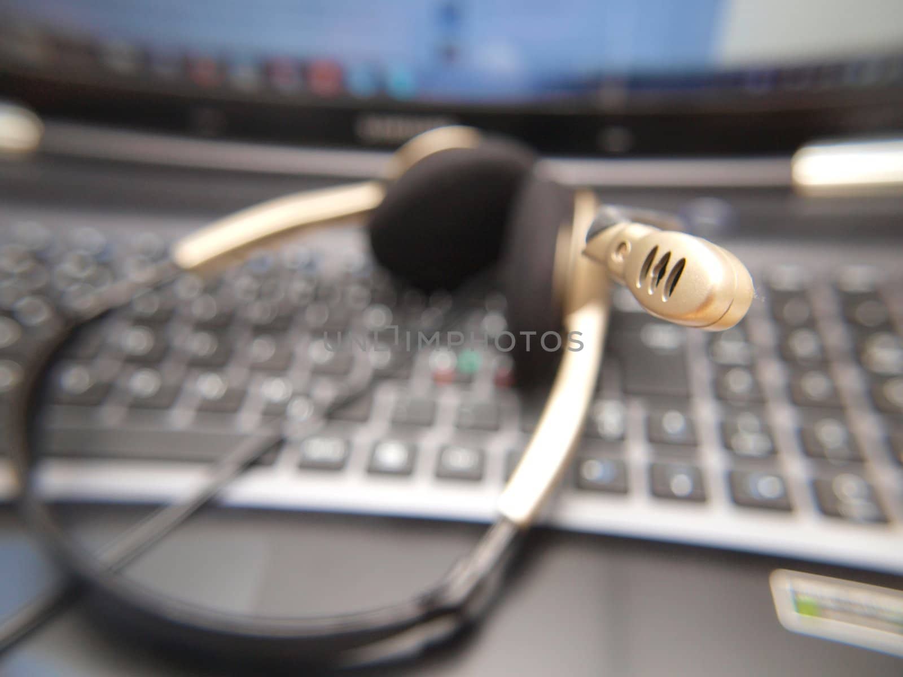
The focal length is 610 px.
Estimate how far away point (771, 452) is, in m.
0.145
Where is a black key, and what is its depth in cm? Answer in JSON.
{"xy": [141, 442], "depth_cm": 15.1}
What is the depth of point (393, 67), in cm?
22.5
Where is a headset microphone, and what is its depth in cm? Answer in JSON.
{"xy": [670, 269], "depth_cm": 9.8}
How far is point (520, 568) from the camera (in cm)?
13.6
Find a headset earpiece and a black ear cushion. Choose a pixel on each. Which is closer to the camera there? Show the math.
Headset earpiece: pixel (449, 213), depth ≈ 18.1 cm
Black ear cushion: pixel (535, 273), depth ≈ 14.6 cm
Depths: 14.6 < 18.1
Closer: black ear cushion
